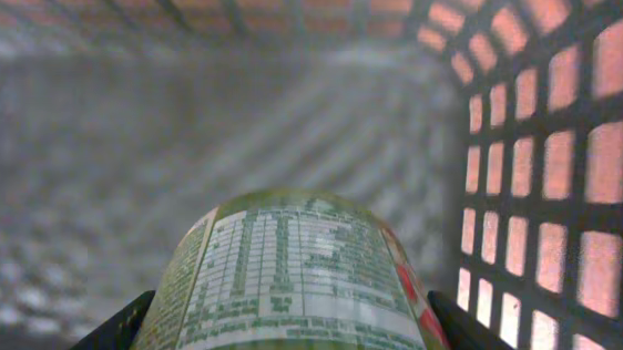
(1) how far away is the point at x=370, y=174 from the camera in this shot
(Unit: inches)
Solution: 9.4 inches.
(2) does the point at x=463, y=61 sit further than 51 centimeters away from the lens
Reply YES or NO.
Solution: NO.
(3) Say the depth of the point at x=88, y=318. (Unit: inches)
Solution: 9.8 inches.
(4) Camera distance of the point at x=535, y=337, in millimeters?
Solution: 143 millimeters.
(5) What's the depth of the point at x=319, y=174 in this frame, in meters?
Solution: 0.241 meters.
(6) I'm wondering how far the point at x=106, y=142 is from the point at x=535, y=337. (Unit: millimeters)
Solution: 271 millimeters.
